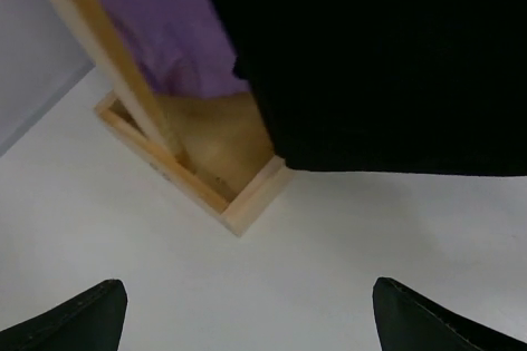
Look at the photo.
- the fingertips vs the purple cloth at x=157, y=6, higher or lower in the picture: lower
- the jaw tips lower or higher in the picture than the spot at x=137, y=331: higher
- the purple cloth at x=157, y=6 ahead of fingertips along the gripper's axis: 31.5 cm
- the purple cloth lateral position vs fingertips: left 8.0 cm
